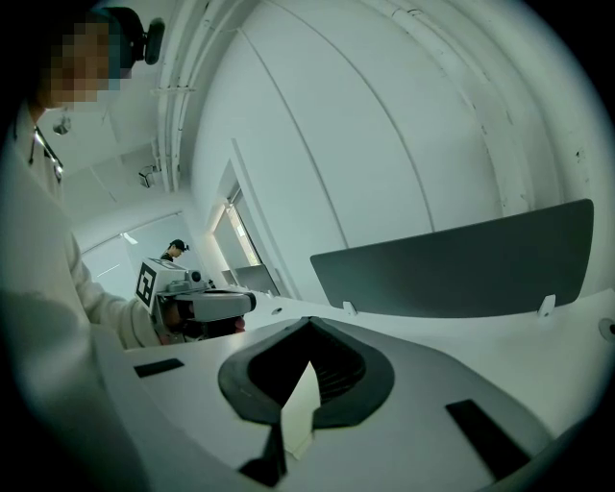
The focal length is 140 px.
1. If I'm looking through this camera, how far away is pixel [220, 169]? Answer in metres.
Pixel [220, 169] sits about 1.029 metres away.
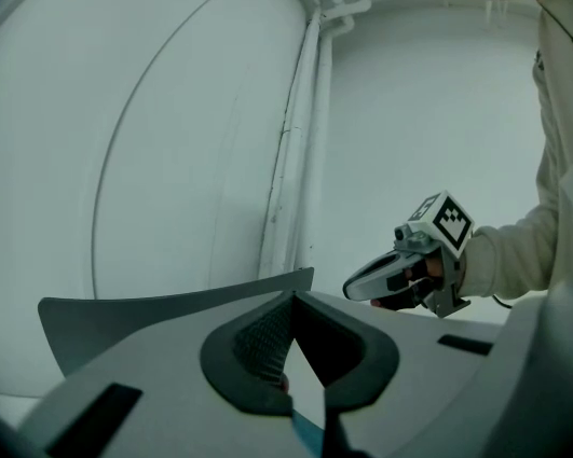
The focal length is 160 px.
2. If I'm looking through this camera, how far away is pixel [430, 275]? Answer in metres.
Pixel [430, 275] sits about 0.169 metres away.
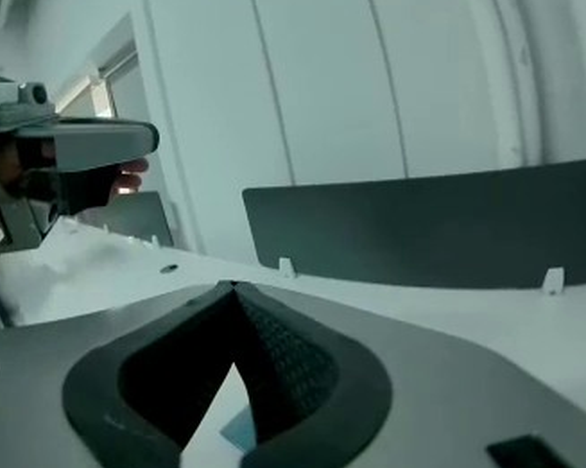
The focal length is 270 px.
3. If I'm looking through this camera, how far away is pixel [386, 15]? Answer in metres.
Pixel [386, 15] sits about 0.477 metres away.
